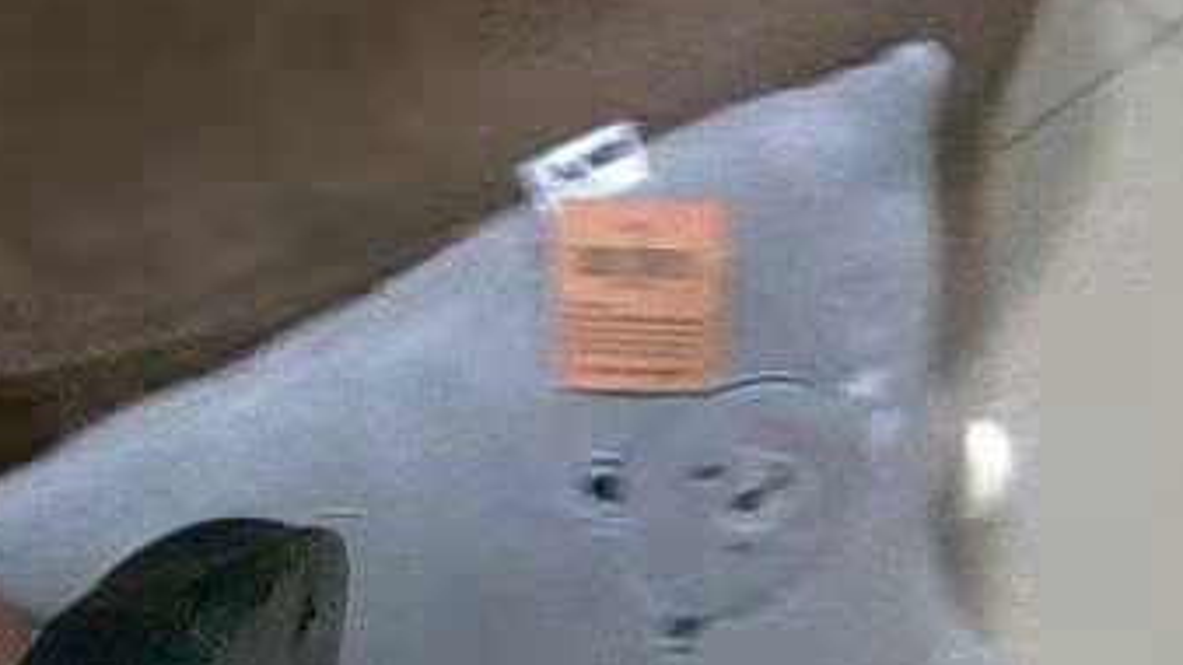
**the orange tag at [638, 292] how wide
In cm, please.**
4.5 centimeters

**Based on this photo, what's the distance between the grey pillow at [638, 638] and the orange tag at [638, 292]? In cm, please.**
9.7 centimeters

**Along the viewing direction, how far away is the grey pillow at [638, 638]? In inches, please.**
15.3 inches

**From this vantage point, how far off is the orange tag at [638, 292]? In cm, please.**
35.7 centimeters

